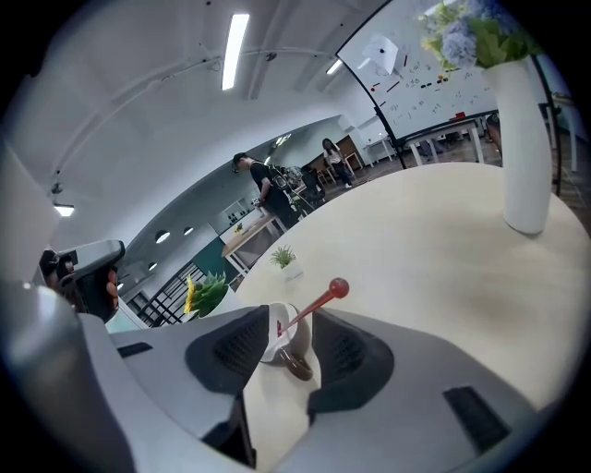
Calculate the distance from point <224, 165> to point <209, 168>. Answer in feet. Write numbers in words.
one foot
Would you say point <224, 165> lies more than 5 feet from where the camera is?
yes
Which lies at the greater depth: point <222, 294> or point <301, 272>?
point <301, 272>
